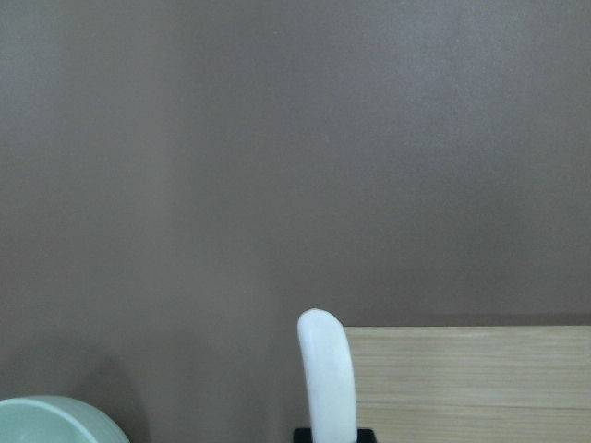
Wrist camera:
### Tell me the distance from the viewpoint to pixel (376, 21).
28.9 centimetres

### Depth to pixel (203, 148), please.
30.4 centimetres

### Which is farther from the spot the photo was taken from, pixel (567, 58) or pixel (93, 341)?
pixel (93, 341)

